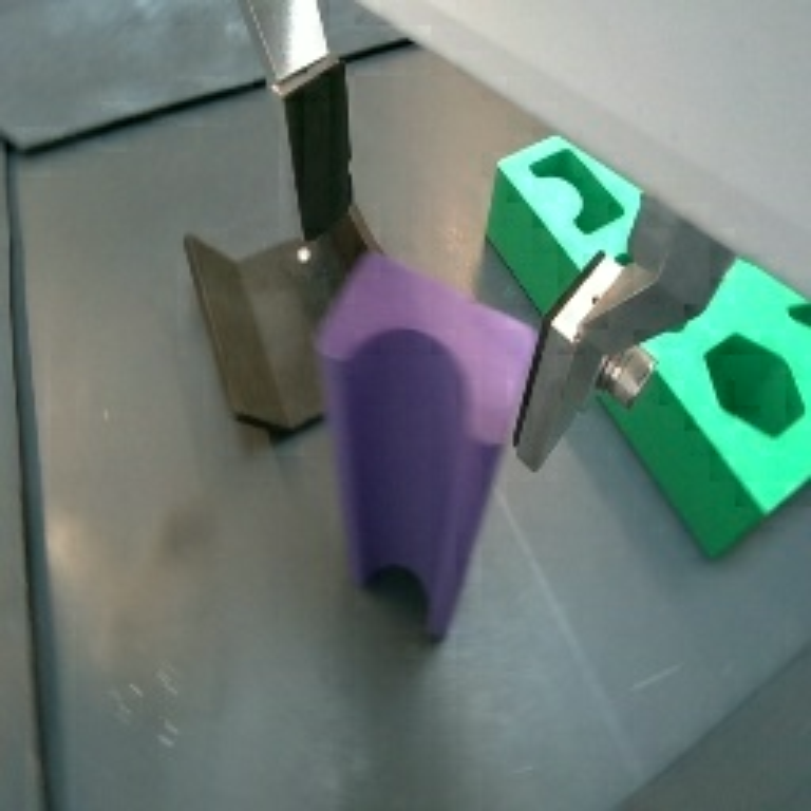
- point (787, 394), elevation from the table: 4 cm
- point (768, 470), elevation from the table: 5 cm
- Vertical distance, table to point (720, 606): 0 cm
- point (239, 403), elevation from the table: 3 cm
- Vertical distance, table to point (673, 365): 5 cm
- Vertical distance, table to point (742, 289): 5 cm
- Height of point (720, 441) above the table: 5 cm
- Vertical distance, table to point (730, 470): 5 cm
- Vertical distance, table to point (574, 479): 0 cm
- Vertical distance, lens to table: 26 cm
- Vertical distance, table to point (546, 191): 5 cm
